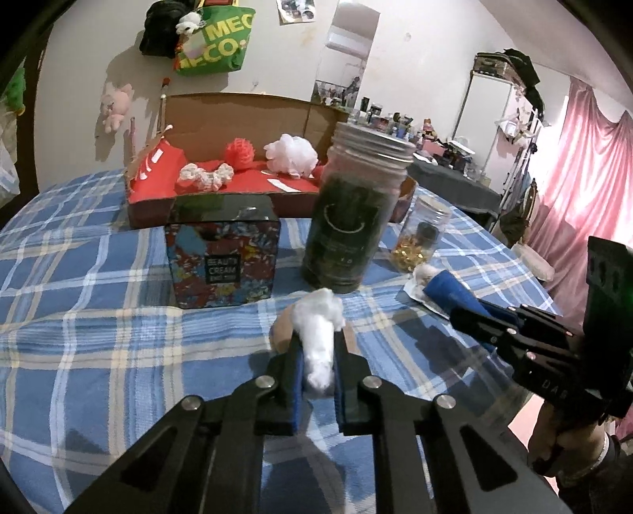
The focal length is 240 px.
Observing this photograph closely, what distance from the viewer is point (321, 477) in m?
0.088

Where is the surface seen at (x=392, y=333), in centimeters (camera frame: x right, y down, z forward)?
(5.8, 4.5, 17.5)

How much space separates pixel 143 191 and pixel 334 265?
225 millimetres

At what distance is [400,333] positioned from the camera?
0.579 ft

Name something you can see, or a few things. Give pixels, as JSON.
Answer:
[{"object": "checked tablecloth", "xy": [99, 336]}]

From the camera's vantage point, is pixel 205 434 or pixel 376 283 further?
pixel 376 283

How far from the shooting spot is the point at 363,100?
1215 millimetres

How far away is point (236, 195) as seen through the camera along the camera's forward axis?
150mm

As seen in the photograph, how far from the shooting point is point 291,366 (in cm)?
8.9

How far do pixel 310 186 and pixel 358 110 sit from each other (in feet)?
3.906

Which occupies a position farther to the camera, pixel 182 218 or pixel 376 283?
pixel 376 283

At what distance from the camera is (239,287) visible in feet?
0.509

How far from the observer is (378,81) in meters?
1.154

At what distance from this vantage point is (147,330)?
0.414 feet

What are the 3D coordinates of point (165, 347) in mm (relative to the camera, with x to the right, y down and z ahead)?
(-92, 45, 122)

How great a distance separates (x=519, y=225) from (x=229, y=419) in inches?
89.96

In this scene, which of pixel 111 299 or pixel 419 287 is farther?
pixel 419 287

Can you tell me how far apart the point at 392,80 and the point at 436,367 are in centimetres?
173.9
